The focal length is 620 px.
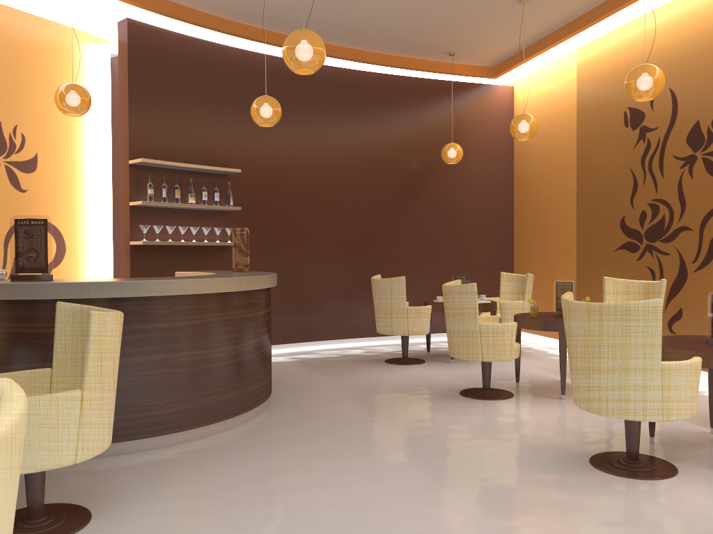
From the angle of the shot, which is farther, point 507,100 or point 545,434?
point 507,100

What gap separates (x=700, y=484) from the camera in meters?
3.34

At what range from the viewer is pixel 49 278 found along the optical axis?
3.89m

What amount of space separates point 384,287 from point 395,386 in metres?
1.38

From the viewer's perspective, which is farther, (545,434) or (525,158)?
(525,158)

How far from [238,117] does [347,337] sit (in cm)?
323

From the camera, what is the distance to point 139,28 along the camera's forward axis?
6.69 meters

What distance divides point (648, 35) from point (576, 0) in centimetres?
87

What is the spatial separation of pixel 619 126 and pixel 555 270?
6.94 feet

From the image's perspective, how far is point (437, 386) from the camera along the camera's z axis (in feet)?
19.3

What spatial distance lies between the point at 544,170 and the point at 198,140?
15.4 feet

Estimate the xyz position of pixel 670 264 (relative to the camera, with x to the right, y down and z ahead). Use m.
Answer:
(3.27, -0.03, 6.43)

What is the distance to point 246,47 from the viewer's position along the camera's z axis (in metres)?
7.78

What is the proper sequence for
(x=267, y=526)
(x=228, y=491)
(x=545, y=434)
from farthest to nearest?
1. (x=545, y=434)
2. (x=228, y=491)
3. (x=267, y=526)

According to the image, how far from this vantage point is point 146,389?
394 centimetres

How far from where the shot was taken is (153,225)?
263 inches

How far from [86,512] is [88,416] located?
619 mm

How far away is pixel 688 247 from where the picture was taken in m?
6.21

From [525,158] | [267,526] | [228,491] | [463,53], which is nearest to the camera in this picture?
[267,526]

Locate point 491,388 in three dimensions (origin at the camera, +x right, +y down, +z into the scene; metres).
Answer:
(1.25, 1.13, 5.73)

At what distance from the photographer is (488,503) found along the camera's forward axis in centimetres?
310

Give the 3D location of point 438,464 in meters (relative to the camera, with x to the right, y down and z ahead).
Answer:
(0.49, 1.18, 3.68)

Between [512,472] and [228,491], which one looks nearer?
[228,491]
